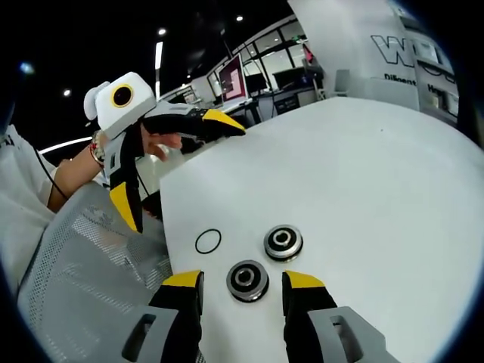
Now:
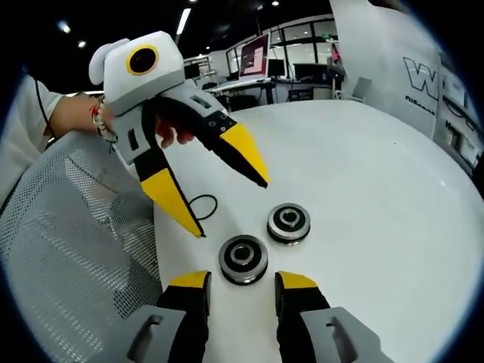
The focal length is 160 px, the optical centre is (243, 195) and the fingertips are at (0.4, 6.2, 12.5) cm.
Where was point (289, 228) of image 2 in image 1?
[282, 247]
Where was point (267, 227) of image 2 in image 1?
[264, 249]
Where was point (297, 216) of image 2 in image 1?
[288, 236]
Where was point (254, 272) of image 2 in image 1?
[258, 290]
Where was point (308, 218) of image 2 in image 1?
[299, 234]
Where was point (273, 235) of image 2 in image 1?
[270, 256]
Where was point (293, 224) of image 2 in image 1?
[286, 244]
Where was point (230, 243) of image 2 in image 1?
[234, 269]
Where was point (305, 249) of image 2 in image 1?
[303, 260]
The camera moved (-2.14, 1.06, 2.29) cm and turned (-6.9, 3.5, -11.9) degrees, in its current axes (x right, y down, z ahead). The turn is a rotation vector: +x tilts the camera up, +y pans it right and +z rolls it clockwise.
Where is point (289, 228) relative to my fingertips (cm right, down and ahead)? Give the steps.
In image 1: (282, 247)
Lens distortion: small
With the camera's turn undone = (282, 247) rotated by (6.9, -3.5, 11.9) degrees = (262, 232)
Shift in x = 262 - 289 = -27 px
Pixels from centre = 262 - 243 = 19 px
Depth = (focal length · move right - pixels from centre · move ahead) / shift = (160 · (-2.14) - 19 · 2.29) / (-27) = (-342.4 - 43.51) / (-27) = -385.91 / (-27) = 14.3 cm
Right of the camera ≈ 4.3 cm
Down from the camera ≈ 3.1 cm
From the fingertips = (right, down, depth) - fingertips = (4.3, 3.1, 14.3) - (0.4, 6.2, 12.5) = (3.9, -3.1, 1.8) cm
Between the fingers? no
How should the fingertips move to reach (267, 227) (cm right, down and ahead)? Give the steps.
In image 1: (264, 249)
Lens distortion: small
With the camera's turn undone = (264, 249) rotated by (6.9, -3.5, 11.9) degrees = (244, 230)
Shift in x = 244 - 267 = -23 px
Pixels from centre = 244 - 243 = 1 px
Depth = (focal length · move right - pixels from centre · move ahead) / shift = (160 · (-2.14) - 1 · 2.29) / (-23) = (-342.4 - 2.29) / (-23) = -344.69 / (-23) = 15.0 cm
Right of the camera = (x - centre x) · depth / focal length = (267 - 243) · 15.0 / 160 = 2.2 cm
Down from the camera = (y - centre y) · depth / focal length = (227 - 195) · 15.0 / 160 = 3.0 cm
From the fingertips = (right, down, depth) - fingertips = (2.2, 3.0, 15.0) - (0.4, 6.2, 12.5) = (1.8, -3.2, 2.5) cm
Between the fingers? no
